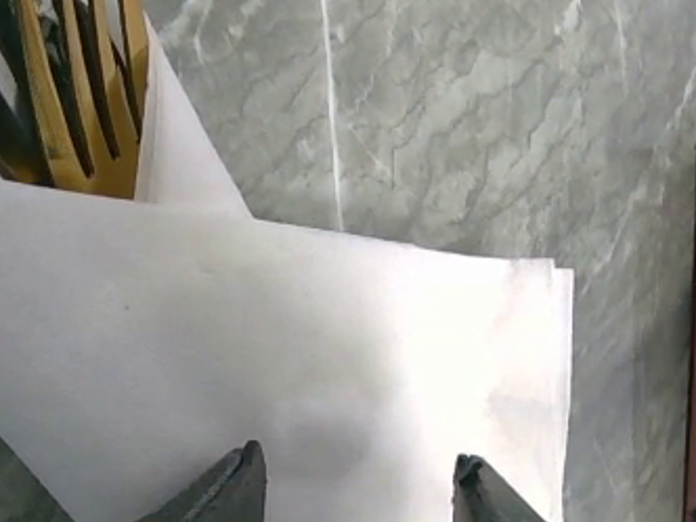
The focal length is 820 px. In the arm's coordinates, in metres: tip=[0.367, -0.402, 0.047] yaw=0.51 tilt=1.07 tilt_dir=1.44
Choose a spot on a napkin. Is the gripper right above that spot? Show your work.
Napkin: at (128, 340)
Going straight down, the gripper lands at: (302, 457)
Offset right in the image ≈ -0.034 m
Offset up in the image ≈ 0.024 m
Image right, in the arm's axes = (cos(yaw), sin(yaw)) = (cos(0.51), sin(0.51)) = (0.873, 0.488)
Image up, in the arm's axes = (-sin(yaw), cos(yaw)) = (-0.488, 0.873)
Move = offset right · image right + offset up · image up = -0.034 · (0.873, 0.488) + 0.024 · (-0.488, 0.873) = (-0.041, 0.004) m
New position = tip + move = (0.367, -0.402) + (-0.041, 0.004) = (0.326, -0.398) m
Distance to move = √((-0.041)² + 0.004²) = 0.041 m
Lined up (within 0.02 m)? 0.041 ≥ 0.02, so no
